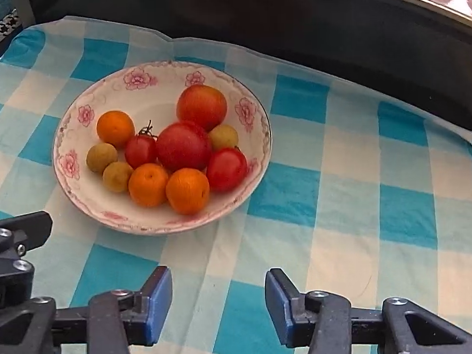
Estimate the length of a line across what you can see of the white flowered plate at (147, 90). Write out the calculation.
Real size ≈ 18.3 cm
Edges: (53, 161), (270, 134)
Size in the image = √((270 - 53)² + (161 - 134)²) = 219 px
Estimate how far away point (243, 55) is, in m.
0.350
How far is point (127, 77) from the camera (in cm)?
33.6
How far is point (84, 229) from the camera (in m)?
0.283
